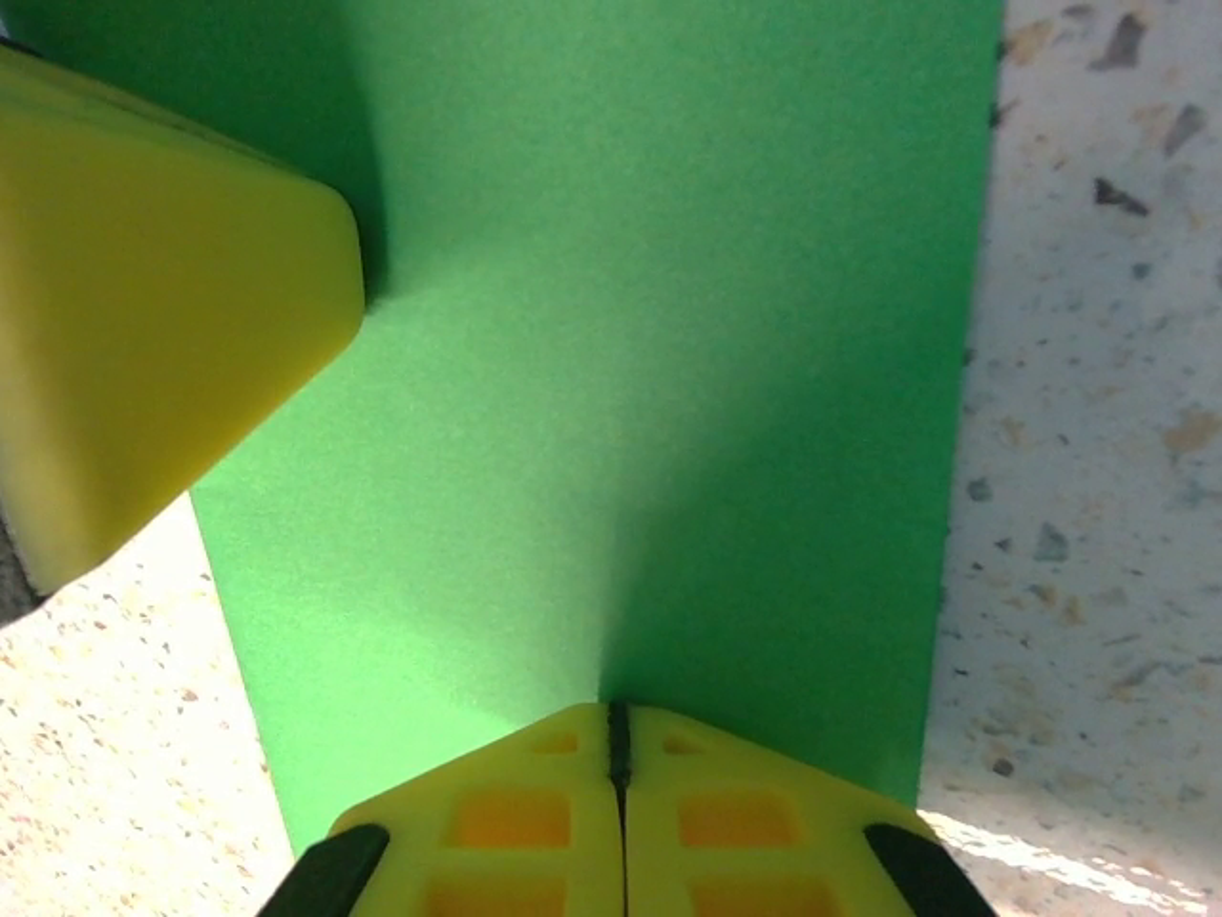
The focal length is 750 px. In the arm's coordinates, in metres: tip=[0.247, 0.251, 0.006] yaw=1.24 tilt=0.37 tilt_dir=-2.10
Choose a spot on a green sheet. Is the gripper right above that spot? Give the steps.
Green sheet: pixel (621, 449)
Where the gripper would land: (626, 741)
Offset right in the image ~ 0.000 m
Offset up in the image ~ 0.039 m
Image right, in the arm's axes = (cos(yaw), sin(yaw)) = (cos(1.24), sin(1.24)) = (0.325, 0.946)
Image up, in the arm's axes = (-sin(yaw), cos(yaw)) = (-0.946, 0.325)
Move = offset right * image right + offset up * image up = 0.000 * (0.325, 0.946) + 0.039 * (-0.946, 0.325) = (-0.037, 0.013) m
Target = tip + move = (0.247, 0.251) + (-0.037, 0.013) = (0.210, 0.264) m
Distance to move = sqrt((-0.037)**2 + 0.013**2) = 0.039 m
Lined up (within 0.02 m)? 0.039 >= 0.02, so no
